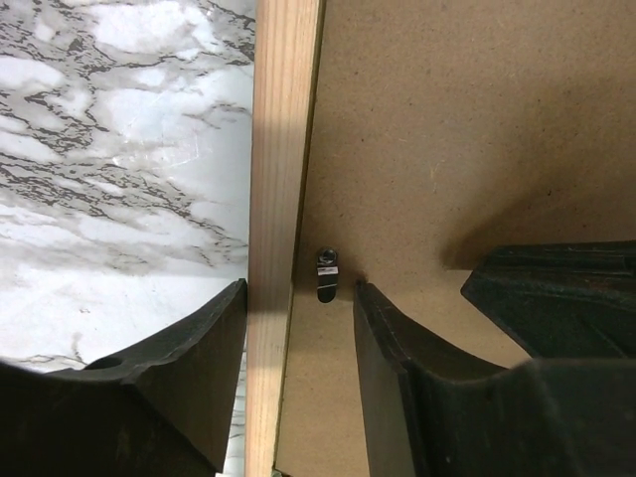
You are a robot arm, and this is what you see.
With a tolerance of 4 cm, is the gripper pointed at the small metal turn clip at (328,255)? Yes
